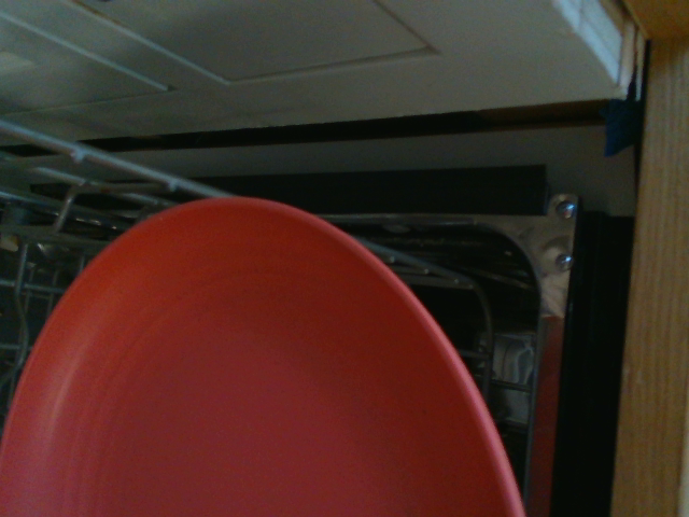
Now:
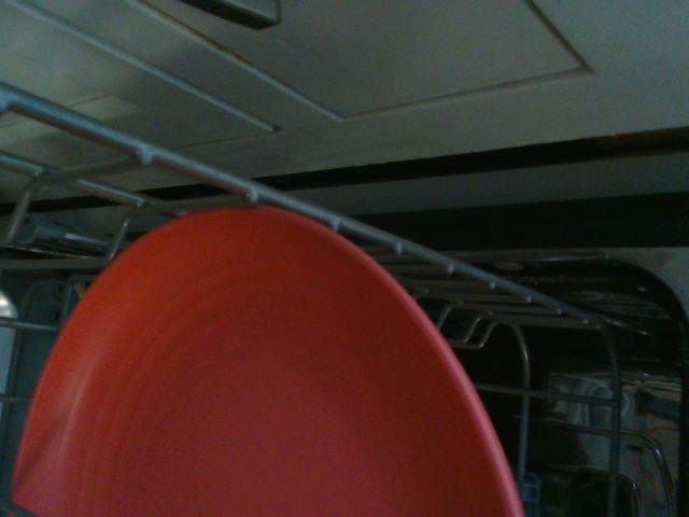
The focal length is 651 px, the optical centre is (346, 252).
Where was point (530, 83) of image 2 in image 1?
[388, 59]
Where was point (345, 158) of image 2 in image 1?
[244, 120]
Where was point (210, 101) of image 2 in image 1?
[99, 60]
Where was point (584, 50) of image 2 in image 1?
[425, 32]
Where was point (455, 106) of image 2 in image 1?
[330, 76]
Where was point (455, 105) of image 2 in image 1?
[329, 75]
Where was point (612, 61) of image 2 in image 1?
[453, 44]
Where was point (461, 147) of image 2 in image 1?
[347, 114]
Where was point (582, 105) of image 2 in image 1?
[441, 81]
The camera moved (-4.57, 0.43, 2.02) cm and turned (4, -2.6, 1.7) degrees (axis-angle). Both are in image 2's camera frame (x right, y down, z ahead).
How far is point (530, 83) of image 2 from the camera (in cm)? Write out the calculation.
Match in image 1: (388, 59)
Lens distortion: small
Corrected for the turn = (388, 59) rotated by (-4, 2.6, -1.7) degrees = (412, 105)
Parallax in x = 412 - 530 = -118 px
Pixels from centre = 412 - 346 = 66 px
Depth = (focal length × move right - pixels from centre × move ahead) / parallax = (651 × (-4.57) - 66 × 2.02) / (-118) = (-2975.07 - 133.32) / (-118) = -3108.39 / (-118) = 26.3 cm
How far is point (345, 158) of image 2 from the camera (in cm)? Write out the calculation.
Match in image 1: (244, 120)
Lens distortion: small
Corrected for the turn = (244, 120) rotated by (-4, 2.6, -1.7) degrees = (272, 170)
Parallax in x = 272 - 345 = -73 px
Pixels from centre = 272 - 346 = -74 px
Depth = (focal length × move right - pixels from centre × move ahead) / parallax = (651 × (-4.57) - (-74) × 2.02) / (-73) = (-2975.07 - (-149.48)) / (-73) = -2825.59 / (-73) = 38.7 cm
